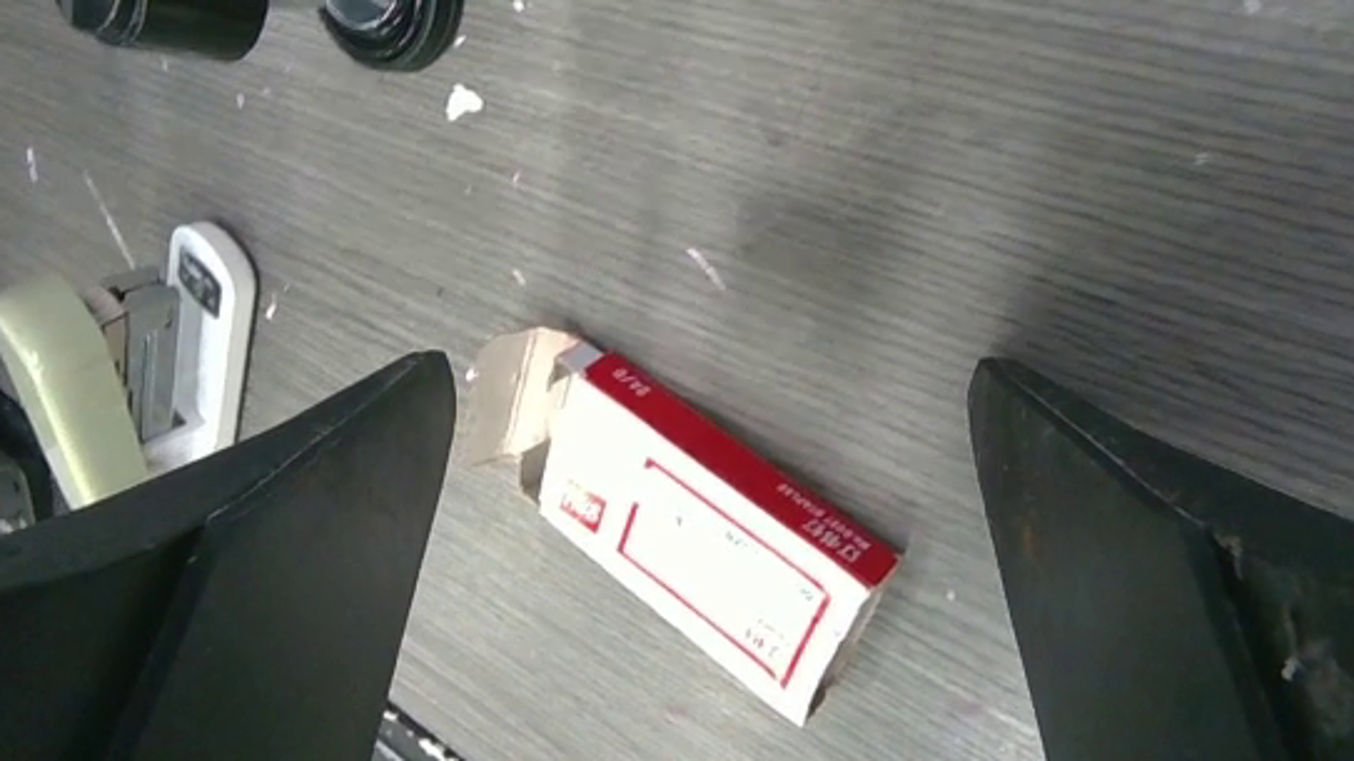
the red-and-white box z distance from camera: 17.8cm.
the red-and-white box span: 9.0cm.
